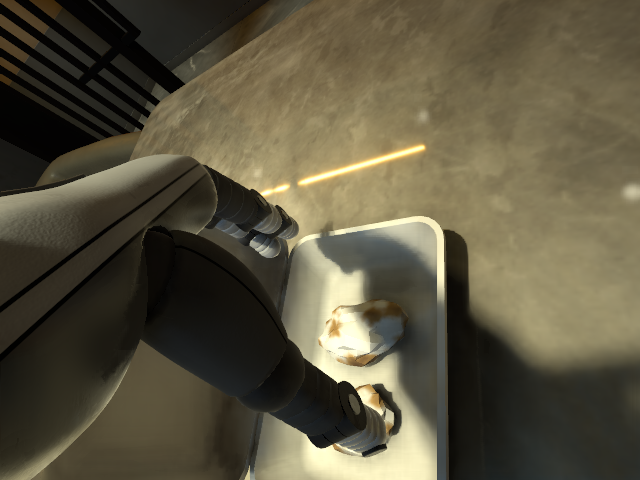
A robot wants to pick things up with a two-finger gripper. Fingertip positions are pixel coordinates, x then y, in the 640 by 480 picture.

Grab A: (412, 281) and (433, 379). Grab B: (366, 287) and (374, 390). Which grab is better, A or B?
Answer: B

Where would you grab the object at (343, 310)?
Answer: [[363, 293], [370, 385]]

